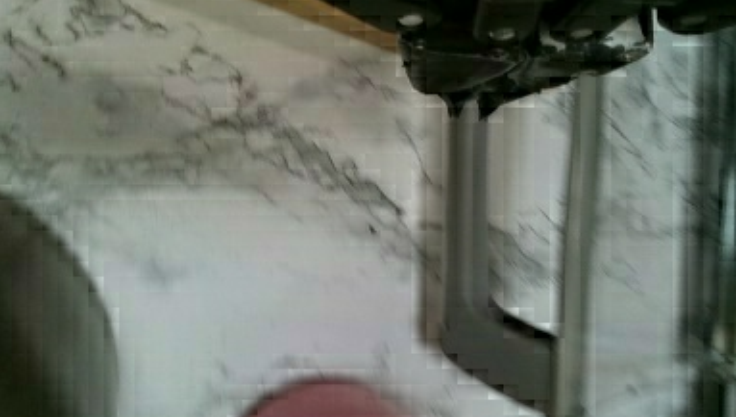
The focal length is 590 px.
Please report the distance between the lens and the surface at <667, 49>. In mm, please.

Close to 344 mm.

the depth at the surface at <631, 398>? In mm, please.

Around 344 mm.

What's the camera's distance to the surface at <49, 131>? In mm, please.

Somewhere near 226 mm.

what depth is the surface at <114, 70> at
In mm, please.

Roughly 234 mm from the viewpoint.

